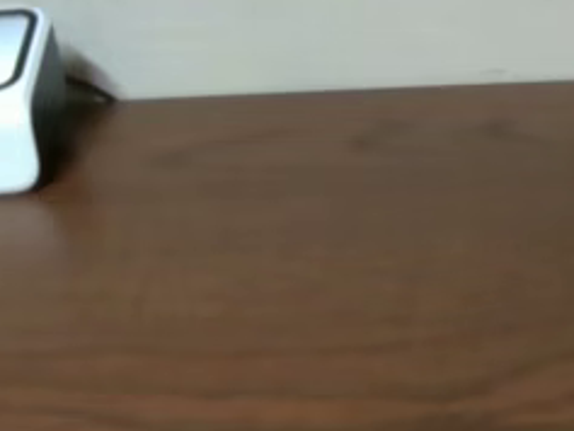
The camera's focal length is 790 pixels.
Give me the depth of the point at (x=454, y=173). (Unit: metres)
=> 0.485 m
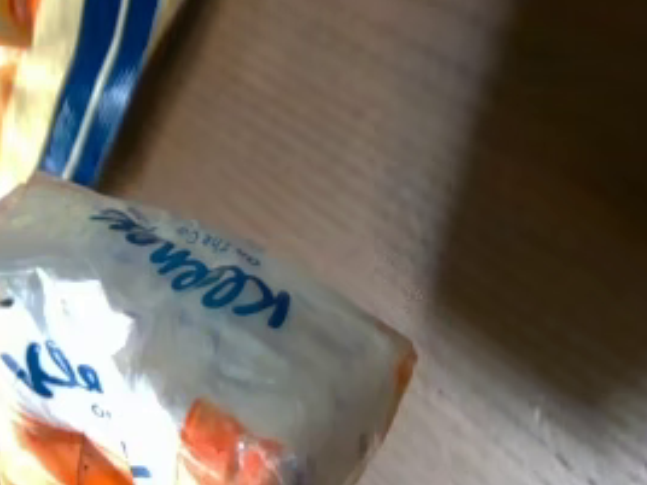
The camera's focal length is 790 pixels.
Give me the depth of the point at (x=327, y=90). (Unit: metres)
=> 0.141 m
